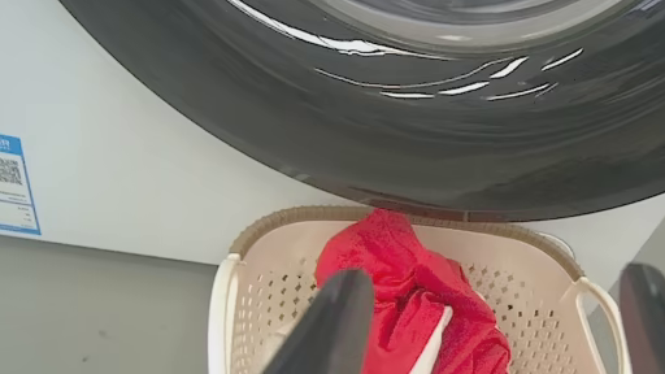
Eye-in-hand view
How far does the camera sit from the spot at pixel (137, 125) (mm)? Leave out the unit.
491
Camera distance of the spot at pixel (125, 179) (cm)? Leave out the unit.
53
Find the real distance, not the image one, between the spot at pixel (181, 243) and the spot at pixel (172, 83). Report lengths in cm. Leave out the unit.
21
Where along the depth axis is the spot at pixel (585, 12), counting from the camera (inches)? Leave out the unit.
14
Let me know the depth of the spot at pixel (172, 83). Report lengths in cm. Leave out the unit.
40
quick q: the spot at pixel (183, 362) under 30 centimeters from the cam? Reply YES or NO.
NO
